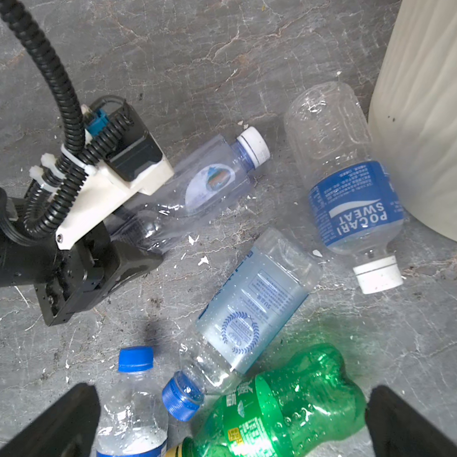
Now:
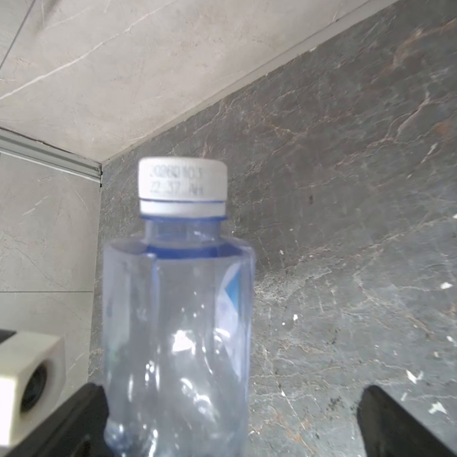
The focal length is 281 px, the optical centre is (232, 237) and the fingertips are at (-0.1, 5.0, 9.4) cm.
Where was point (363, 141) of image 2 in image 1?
[190, 55]
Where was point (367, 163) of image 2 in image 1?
[190, 74]
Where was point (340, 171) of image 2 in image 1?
[169, 76]
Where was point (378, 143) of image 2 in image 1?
[200, 60]
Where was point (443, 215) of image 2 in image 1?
[232, 121]
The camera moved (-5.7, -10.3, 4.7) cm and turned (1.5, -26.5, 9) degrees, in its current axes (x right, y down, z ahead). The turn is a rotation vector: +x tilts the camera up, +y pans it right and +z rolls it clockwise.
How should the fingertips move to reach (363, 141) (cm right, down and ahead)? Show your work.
Match in image 1: (190, 55)
Lens distortion: small, but non-square pixels can throw off triangulation
Depth ≈ 28.2 cm
Right of the camera ≈ 13.2 cm
Down from the camera ≈ -9.1 cm
Offset = (right, down, depth) - fingertips = (13.2, -9.1, 28.2) - (-0.1, 5.0, 9.4) = (13.3, -14.1, 18.8) cm
Is that point where the fingertips would close? no
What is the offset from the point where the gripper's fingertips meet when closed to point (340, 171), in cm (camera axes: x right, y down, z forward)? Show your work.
Match in image 1: (169, 76)
Lens distortion: small, but non-square pixels can throw off triangulation
Depth ≈ 29.2 cm
Right of the camera ≈ 11.3 cm
Down from the camera ≈ -6.5 cm
Offset = (right, down, depth) - fingertips = (11.3, -6.5, 29.2) - (-0.1, 5.0, 9.4) = (11.4, -11.5, 19.8) cm
Is that point where the fingertips would close? no
